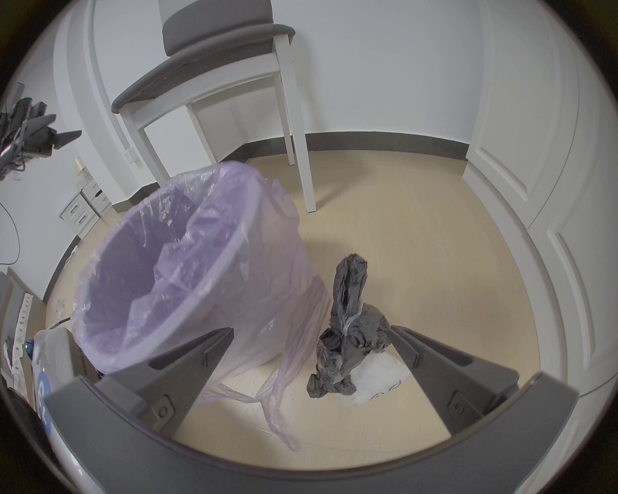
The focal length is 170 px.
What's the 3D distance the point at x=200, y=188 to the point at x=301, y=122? About 242 mm.
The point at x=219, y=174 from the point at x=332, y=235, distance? About 286 mm.
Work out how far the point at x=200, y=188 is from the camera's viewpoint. About 177 mm.
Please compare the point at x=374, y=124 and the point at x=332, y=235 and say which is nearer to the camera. The point at x=332, y=235.
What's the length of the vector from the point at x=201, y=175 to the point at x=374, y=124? About 773 mm.
